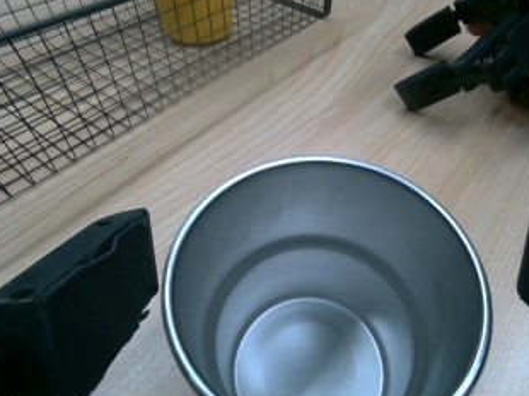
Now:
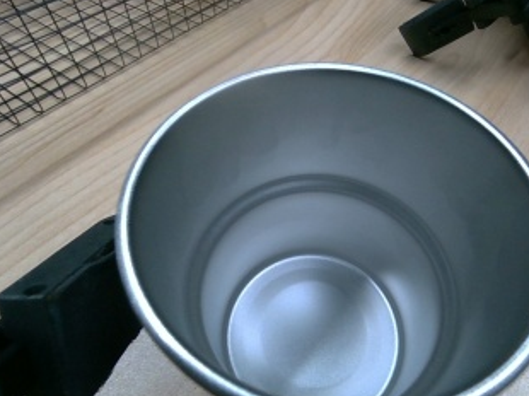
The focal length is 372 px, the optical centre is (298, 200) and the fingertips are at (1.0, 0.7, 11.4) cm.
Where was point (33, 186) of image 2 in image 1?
[67, 228]
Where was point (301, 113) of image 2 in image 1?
[301, 192]
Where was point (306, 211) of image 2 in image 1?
[305, 263]
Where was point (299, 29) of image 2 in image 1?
[304, 83]
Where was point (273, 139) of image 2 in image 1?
[279, 210]
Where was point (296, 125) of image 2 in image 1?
[297, 200]
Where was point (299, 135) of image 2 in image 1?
[300, 208]
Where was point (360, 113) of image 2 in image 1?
[349, 193]
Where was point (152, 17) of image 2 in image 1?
[172, 70]
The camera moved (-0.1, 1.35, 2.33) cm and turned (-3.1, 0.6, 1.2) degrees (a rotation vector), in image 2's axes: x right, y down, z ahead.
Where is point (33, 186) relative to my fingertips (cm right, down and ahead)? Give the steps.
In image 1: (67, 228)
Lens distortion: small
Without the rotation = (67, 228) rotated by (3.1, -0.6, -1.2) degrees = (63, 213)
Disparity in x = 63 - 33 = 30 px
Pixels from centre = 63 - 298 = -235 px
Depth = (focal length * move right - pixels from centre * move ahead) / disparity = (372 * (-0.1) - (-235) * 2.33) / 30 = (-37.2 - (-547.55)) / 30 = 510.35 / 30 = 17.0 cm
Right of the camera: about -12.3 cm
Down from the camera: about -0.6 cm
From the fingertips = (right, down, depth) - fingertips = (-12.3, -0.6, 17.0) - (1.0, 0.7, 11.4) = (-13.3, -1.3, 5.6) cm
Between the fingers? no
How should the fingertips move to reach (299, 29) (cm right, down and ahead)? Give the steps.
In image 1: (304, 83)
Lens distortion: small
Without the rotation = (304, 83) rotated by (3.1, -0.6, -1.2) degrees = (297, 60)
Disparity in y = 60 - 29 = 31 px
Pixels from centre = 60 - 200 = -140 px
Depth = (focal length * move down - pixels from centre * move ahead) / disparity = (372 * 1.35 - (-140) * 2.33) / 31 = (502.2 - (-326.2)) / 31 = 828.4 / 31 = 26.7 cm
Right of the camera = (x - centre x) * depth / focal length = (299 - 298) * 26.7 / 372 = 0.1 cm
Down from the camera = (y - centre y) * depth / focal length = (29 - 200) * 26.7 / 372 = -12.3 cm
From the fingertips = (right, down, depth) - fingertips = (0.1, -12.3, 26.7) - (1.0, 0.7, 11.4) = (-0.9, -13.0, 15.3) cm
Between the fingers? no
